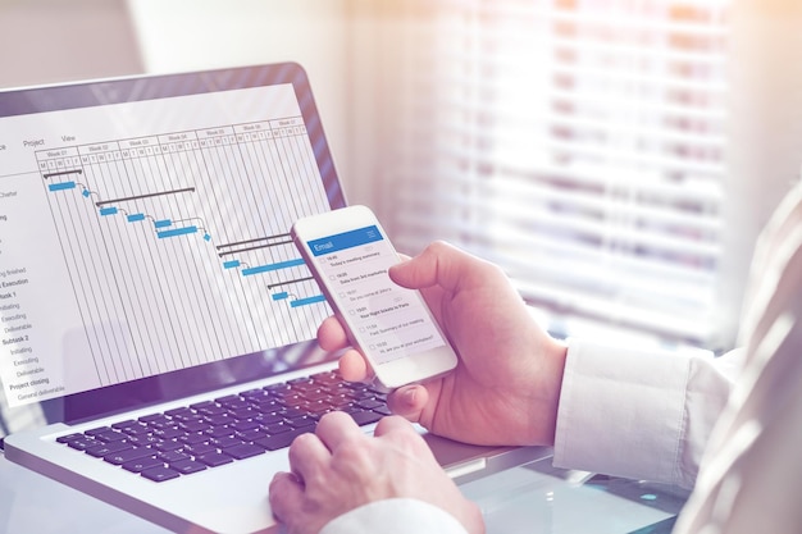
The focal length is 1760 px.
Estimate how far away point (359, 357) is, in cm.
110.9
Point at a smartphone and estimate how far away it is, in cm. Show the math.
Position in the image: (373, 296)
Opposite edges: (319, 214), (427, 378)
Apparent size = √((427 - 319)² + (378 - 214)²) = 196 px
Real size ≈ 12.7 cm
Distance from the camera = focal length · real size / apparent size = 1760 · 12.7 / 196 = 114.0 cm
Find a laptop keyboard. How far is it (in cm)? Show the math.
Position in the image: (226, 425)
Opposite edges: (57, 441), (384, 395)
Apparent size = √((384 - 57)² + (441 - 395)²) = 330 px
Real size ≈ 21.3 cm
Distance from the camera = focal length · real size / apparent size = 1760 · 21.3 / 330 = 113.6 cm
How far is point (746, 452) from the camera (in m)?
0.70
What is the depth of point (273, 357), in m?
1.23
